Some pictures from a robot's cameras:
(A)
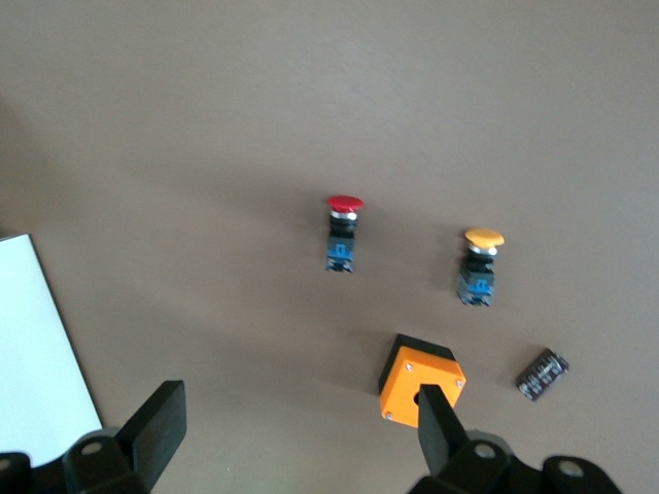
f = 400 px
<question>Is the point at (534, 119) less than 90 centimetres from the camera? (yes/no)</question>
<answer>Yes</answer>
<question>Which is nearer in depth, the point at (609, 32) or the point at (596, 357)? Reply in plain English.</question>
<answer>Comparing the point at (609, 32) and the point at (596, 357), the smaller distance from the camera belongs to the point at (609, 32).</answer>
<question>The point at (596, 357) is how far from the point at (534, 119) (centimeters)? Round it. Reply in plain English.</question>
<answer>In the real scene, the point at (534, 119) and the point at (596, 357) are separated by 30 centimetres, point to point.</answer>
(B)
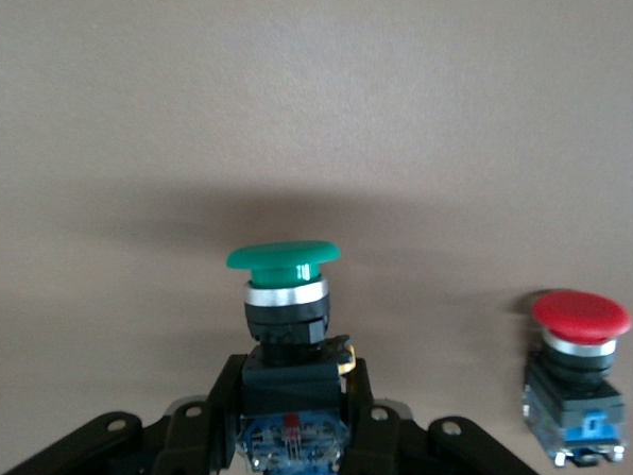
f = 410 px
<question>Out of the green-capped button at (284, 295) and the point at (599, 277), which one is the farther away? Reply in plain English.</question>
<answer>Of the green-capped button at (284, 295) and the point at (599, 277), the more distant from the viewpoint is the point at (599, 277).</answer>
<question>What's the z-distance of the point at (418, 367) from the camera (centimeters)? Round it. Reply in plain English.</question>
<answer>The depth of the point at (418, 367) is 22 centimetres.</answer>
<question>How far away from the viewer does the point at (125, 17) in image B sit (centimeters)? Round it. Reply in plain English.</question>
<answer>Looking through the camera, the point at (125, 17) in image B is about 18 centimetres away.</answer>
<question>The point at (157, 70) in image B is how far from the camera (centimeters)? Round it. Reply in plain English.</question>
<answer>Measured from the camera, the point at (157, 70) in image B is 19 centimetres away.</answer>
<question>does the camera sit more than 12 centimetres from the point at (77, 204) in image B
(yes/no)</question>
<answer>Yes</answer>
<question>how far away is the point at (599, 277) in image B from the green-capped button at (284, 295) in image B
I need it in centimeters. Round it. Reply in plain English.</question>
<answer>The distance separating the green-capped button at (284, 295) in image B and the point at (599, 277) in image B is roughly 17 centimetres.</answer>
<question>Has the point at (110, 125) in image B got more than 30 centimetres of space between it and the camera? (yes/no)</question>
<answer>No</answer>
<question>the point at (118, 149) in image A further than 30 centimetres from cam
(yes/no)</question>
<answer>Yes</answer>
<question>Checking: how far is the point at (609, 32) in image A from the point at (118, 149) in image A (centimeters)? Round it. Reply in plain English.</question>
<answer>distance from the point at (609, 32) in image A to the point at (118, 149) in image A is roughly 52 centimetres</answer>
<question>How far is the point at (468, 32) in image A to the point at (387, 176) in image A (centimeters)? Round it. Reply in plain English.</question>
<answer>The Euclidean distance from the point at (468, 32) in image A to the point at (387, 176) in image A measures 16 centimetres.</answer>
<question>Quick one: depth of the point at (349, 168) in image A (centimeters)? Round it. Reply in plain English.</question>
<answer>Looking through the camera, the point at (349, 168) in image A is about 44 centimetres away.</answer>
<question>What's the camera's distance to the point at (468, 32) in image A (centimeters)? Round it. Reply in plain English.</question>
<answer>The point at (468, 32) in image A appears at a camera distance of 39 centimetres.</answer>
